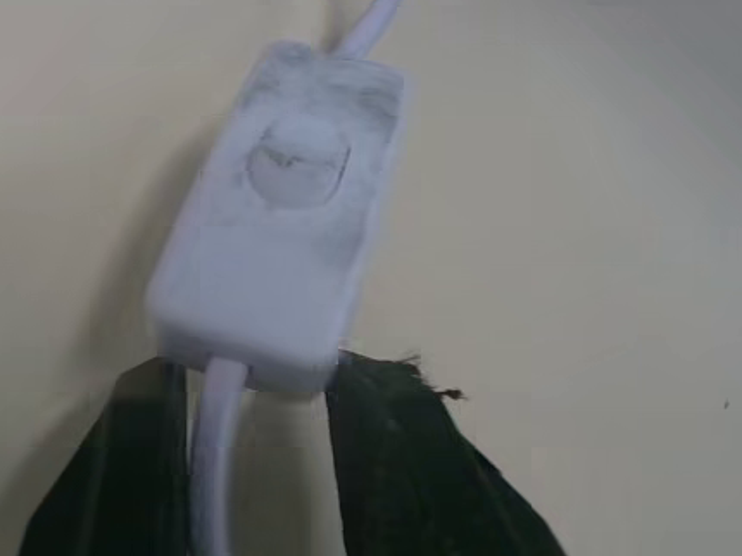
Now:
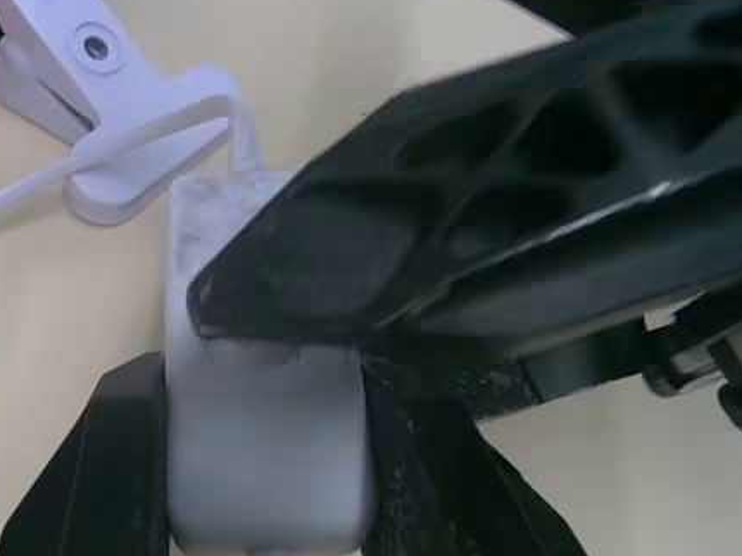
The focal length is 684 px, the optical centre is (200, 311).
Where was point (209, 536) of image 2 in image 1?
moved
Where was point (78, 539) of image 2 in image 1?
on the gripper
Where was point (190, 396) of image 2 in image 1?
moved
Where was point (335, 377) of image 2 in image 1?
moved
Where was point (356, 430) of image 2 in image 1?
moved
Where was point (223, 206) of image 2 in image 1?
moved
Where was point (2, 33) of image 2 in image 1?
out of view
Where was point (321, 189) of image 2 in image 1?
on the gripper
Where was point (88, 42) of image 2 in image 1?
out of view
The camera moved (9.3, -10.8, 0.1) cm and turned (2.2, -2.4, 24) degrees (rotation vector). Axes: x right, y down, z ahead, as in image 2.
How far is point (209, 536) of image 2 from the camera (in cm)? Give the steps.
Same point in image 1: it moved, so can't triangulate
Depth by eye ≈ 8.0 cm
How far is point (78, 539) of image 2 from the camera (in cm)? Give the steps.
Same point in image 1: it moves with the camera, so can't triangulate
Depth by eye ≈ 6.4 cm
